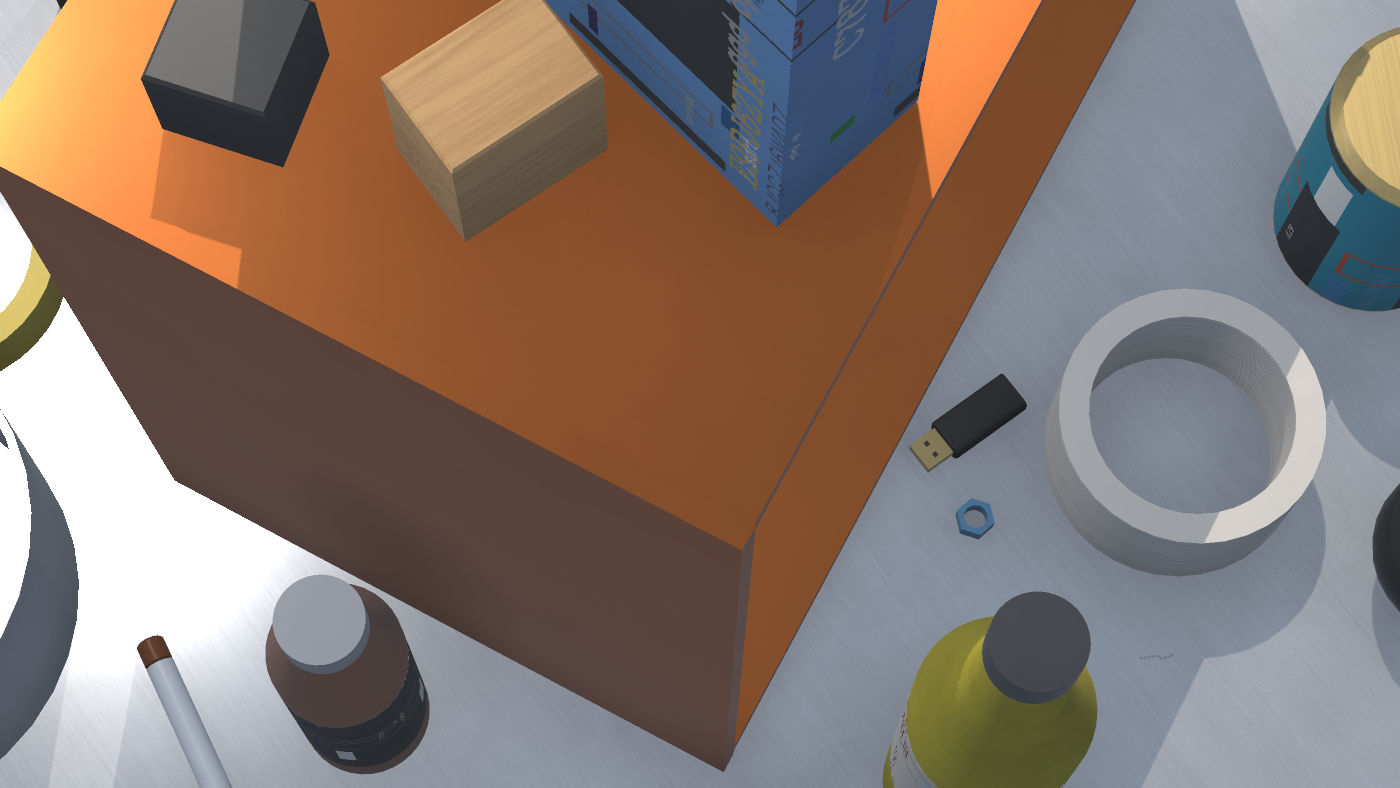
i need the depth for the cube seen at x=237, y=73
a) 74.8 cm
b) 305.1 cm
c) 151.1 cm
a

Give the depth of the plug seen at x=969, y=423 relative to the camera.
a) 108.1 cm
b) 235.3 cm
a

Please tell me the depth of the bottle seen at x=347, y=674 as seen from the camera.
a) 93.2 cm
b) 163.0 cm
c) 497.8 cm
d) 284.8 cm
a

